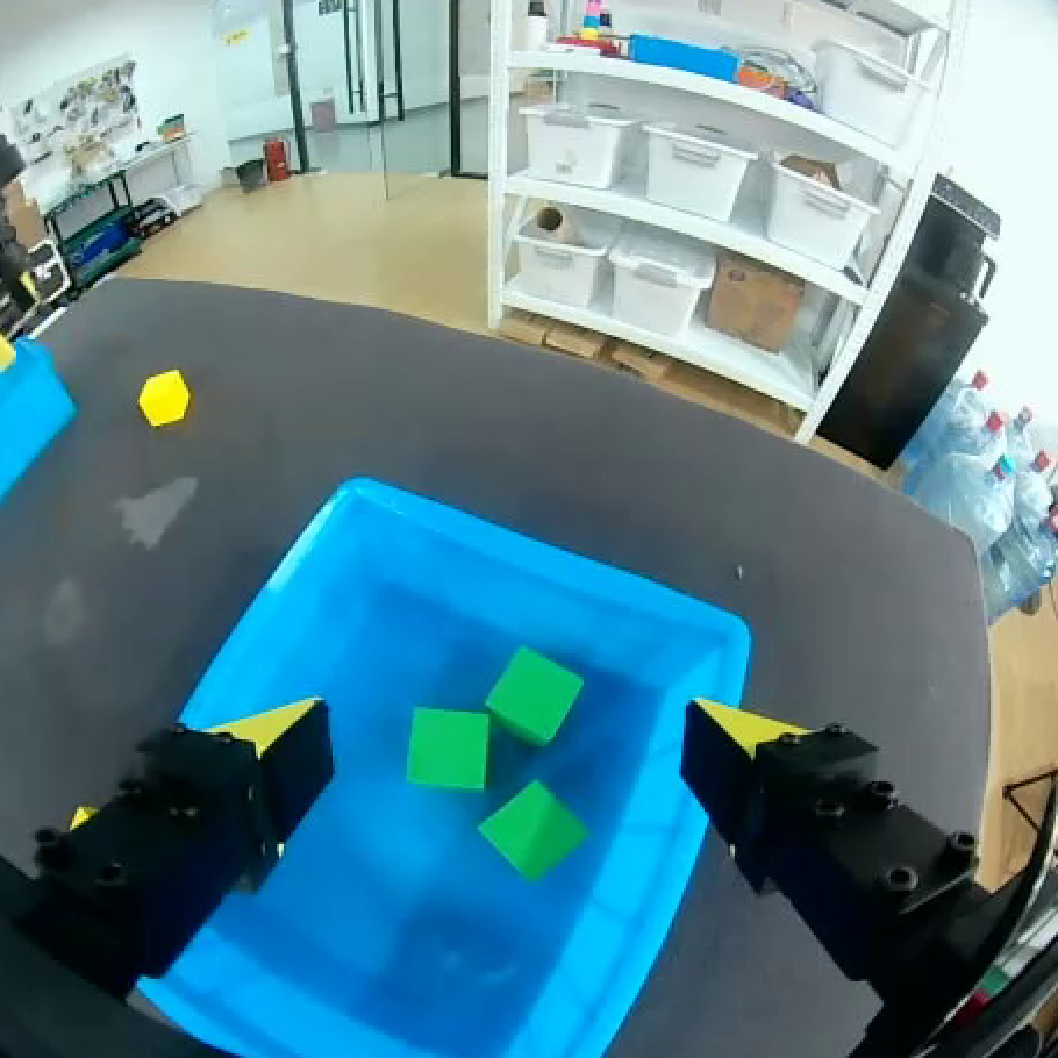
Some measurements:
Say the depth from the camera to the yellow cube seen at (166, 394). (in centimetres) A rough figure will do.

30 centimetres

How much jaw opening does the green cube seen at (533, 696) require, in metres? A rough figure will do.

0.03 metres

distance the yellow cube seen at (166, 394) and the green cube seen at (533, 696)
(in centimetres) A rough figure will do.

35 centimetres

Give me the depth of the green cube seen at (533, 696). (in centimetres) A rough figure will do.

18 centimetres

